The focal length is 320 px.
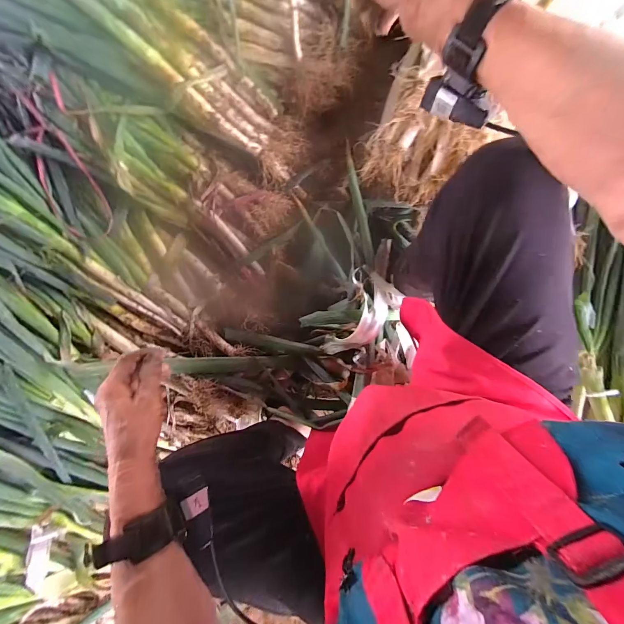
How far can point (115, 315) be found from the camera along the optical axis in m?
0.73

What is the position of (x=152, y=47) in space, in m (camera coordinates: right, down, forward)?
(-0.342, -0.567, 0.679)

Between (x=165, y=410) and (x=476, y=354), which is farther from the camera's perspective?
(x=165, y=410)

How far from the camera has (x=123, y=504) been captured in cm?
31.1

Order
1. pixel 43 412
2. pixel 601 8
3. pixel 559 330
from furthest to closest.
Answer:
pixel 43 412 → pixel 601 8 → pixel 559 330

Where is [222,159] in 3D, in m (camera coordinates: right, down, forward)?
(-0.224, -0.383, 0.795)

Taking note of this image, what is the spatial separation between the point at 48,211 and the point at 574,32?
94.3cm

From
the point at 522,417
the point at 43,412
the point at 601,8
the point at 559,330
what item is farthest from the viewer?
the point at 43,412

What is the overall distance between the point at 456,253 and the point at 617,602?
305 mm

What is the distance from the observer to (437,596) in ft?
0.66

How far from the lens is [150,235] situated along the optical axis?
776mm

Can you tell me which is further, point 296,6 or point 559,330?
point 296,6

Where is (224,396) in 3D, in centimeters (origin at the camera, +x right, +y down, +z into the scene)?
(-19.7, 18.9, 71.3)

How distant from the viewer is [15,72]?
2.424 ft

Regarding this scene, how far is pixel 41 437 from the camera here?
2.260 ft

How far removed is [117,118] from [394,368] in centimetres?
83.3

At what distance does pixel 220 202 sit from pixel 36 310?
0.48 m

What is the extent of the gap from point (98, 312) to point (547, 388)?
0.86 meters

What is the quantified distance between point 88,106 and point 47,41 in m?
0.12

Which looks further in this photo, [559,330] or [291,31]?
[291,31]

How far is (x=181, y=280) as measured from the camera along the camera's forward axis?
0.77 m

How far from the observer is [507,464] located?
0.788ft

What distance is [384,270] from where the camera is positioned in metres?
0.72
